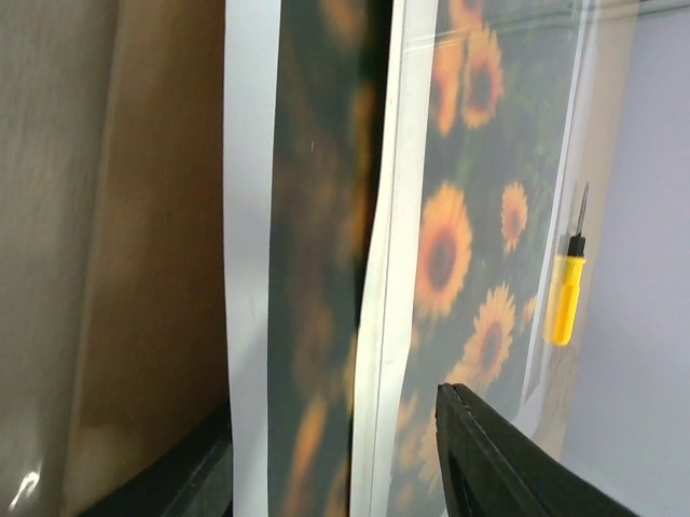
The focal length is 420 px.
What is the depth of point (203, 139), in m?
0.079
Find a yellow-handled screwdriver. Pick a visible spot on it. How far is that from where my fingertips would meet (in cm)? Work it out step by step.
Where the fingertips would meet: pixel (352, 409), depth ≈ 9.5 cm
Yellow-handled screwdriver: pixel (568, 295), depth ≈ 37.5 cm
Ahead = object depth − fingertip depth = 37.5 − 9.5 = 28.0 cm
Right of the fingertips ≈ 19.8 cm
Down from the fingertips ≈ -0.2 cm
Distance = √(ahead² + right² + down²) = √(28.0² + 19.8² + (-0.2)²) = 34.3 cm
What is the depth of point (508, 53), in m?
0.194
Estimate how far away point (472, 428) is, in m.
0.071
